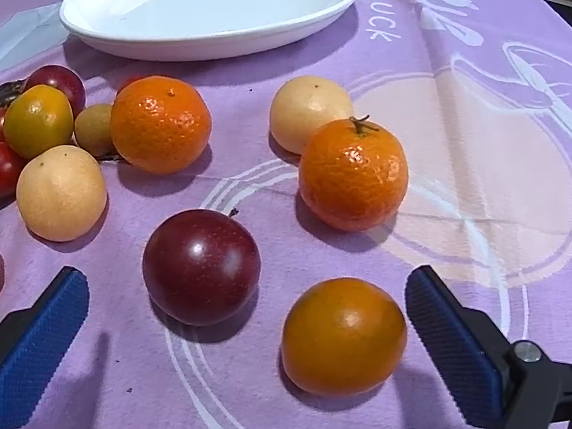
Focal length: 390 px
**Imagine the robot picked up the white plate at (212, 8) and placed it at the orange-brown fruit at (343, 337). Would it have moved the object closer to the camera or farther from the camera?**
closer

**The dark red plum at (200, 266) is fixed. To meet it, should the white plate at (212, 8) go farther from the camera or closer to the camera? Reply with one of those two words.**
closer

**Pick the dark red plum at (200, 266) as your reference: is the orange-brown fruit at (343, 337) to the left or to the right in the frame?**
right

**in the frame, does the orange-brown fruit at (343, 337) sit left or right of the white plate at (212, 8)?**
right

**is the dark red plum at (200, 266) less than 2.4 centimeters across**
no

